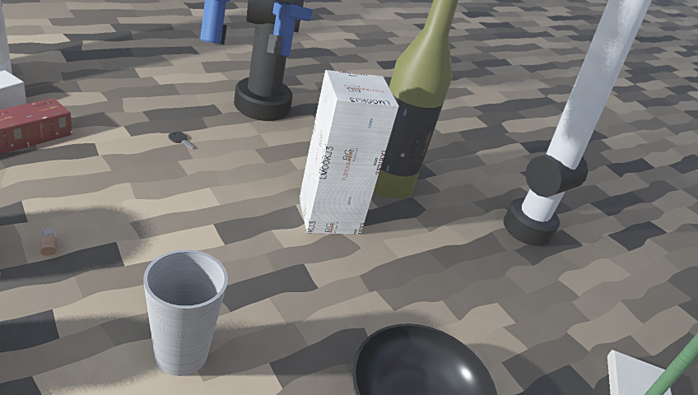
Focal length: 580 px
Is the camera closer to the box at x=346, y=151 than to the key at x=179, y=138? yes
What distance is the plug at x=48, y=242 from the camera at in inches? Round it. roughly 24 inches
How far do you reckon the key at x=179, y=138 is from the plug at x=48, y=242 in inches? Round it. roughly 11 inches
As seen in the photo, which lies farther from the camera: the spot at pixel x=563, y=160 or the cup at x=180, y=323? the spot at pixel x=563, y=160
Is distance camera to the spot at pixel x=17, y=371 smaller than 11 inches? no
